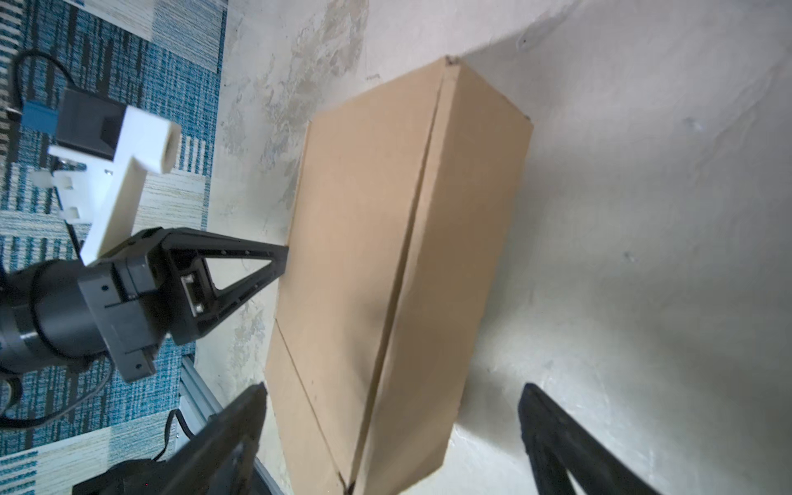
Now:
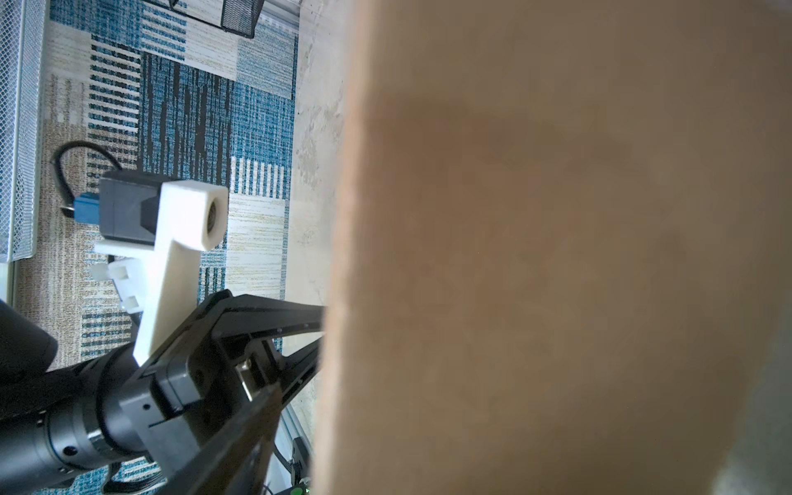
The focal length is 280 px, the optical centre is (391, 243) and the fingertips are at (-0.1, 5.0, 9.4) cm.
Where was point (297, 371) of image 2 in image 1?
[233, 295]
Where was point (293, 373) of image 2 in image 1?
[228, 298]
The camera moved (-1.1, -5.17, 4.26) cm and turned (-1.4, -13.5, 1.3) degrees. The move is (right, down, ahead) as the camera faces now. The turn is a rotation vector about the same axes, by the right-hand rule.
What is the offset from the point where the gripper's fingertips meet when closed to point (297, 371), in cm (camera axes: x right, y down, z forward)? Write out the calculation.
Same point in image 1: (233, 295)
Lens distortion: small
Corrected for the turn = (233, 295) rotated by (1.4, 13.5, -1.3) degrees = (312, 286)
Parallax in y = 286 - 371 = -85 px
Pixels from centre = 286 - 243 = 43 px
Depth = (focal length * move down - pixels from centre * move ahead) / parallax = (280 * (-5.17) - 43 * 4.26) / (-85) = (-1447.6 - 183.18) / (-85) = -1630.78 / (-85) = 19.2 cm
Right of the camera ~ -6.5 cm
Down from the camera ~ 8.2 cm
From the fingertips = (right, down, depth) - fingertips = (-6.5, 8.2, 19.2) - (-0.1, 5.0, 9.4) = (-6.4, 3.2, 9.8) cm
Would closing now pinch that exact spot? no
